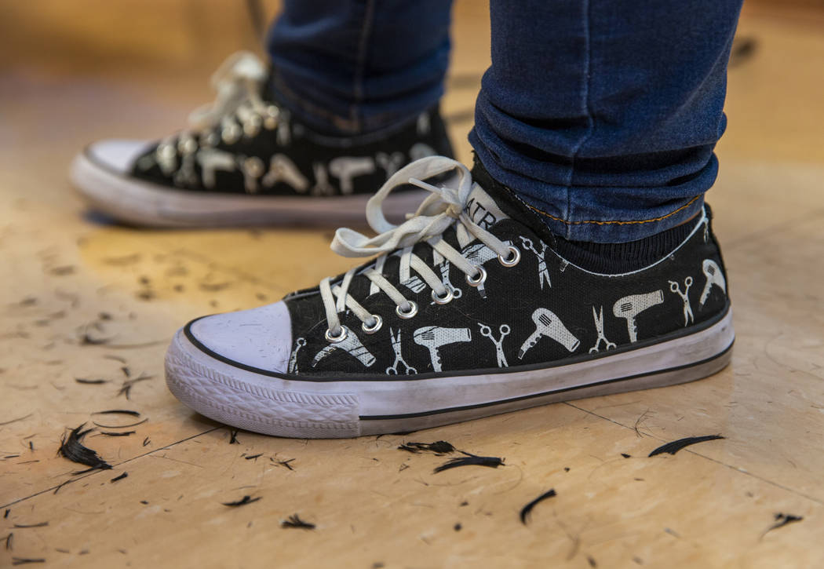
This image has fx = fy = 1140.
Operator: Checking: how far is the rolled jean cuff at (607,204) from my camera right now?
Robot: Depth: 54.1 centimetres.
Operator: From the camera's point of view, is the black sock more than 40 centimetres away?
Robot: yes
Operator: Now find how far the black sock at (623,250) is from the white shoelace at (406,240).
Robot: ~10.7 centimetres
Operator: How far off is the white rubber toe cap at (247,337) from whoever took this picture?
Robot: Estimated at 55.5 centimetres.
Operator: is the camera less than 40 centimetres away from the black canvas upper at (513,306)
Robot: no
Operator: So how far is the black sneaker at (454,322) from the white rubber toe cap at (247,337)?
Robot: 10.1 centimetres or so.
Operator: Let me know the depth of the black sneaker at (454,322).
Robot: Around 55.3 centimetres.
